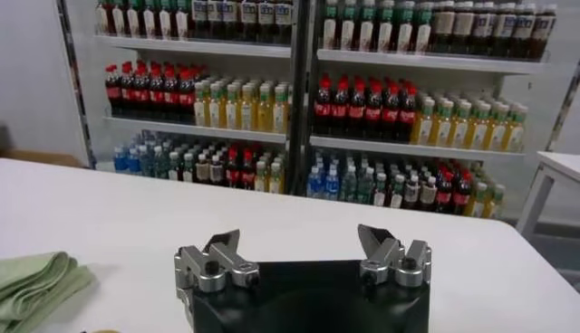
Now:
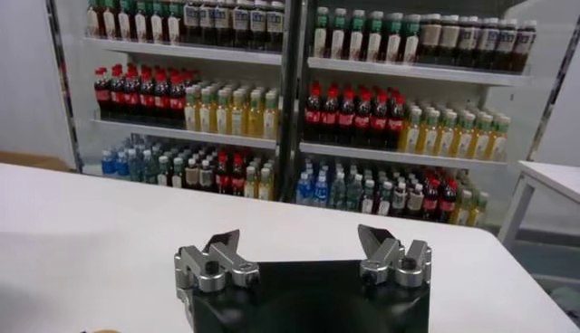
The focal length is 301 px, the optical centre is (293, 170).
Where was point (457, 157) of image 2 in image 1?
[471, 149]
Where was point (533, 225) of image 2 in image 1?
[552, 218]
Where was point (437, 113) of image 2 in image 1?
[450, 104]
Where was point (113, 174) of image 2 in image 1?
[125, 170]
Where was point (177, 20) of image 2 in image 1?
[185, 15]
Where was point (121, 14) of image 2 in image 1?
[130, 11]
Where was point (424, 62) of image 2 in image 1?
[437, 52]
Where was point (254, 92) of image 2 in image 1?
[263, 86]
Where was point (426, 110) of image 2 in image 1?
[439, 101]
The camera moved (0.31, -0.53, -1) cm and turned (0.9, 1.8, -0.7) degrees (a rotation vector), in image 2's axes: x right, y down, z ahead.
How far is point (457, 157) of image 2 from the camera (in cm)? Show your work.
In image 1: (471, 149)
Lens distortion: small
With the camera's turn undone = (471, 149) rotated by (-0.9, -1.8, 0.7) degrees = (459, 156)
Shift in x = 459 - 457 = 2 px, too small to triangulate
Depth: about 129.1 cm
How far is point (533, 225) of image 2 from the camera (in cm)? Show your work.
In image 1: (552, 218)
Lens distortion: small
With the camera's turn undone = (552, 218) rotated by (-0.9, -1.8, 0.7) degrees = (536, 225)
Shift in x = 536 - 533 = 3 px, too small to triangulate
Depth: about 205.6 cm
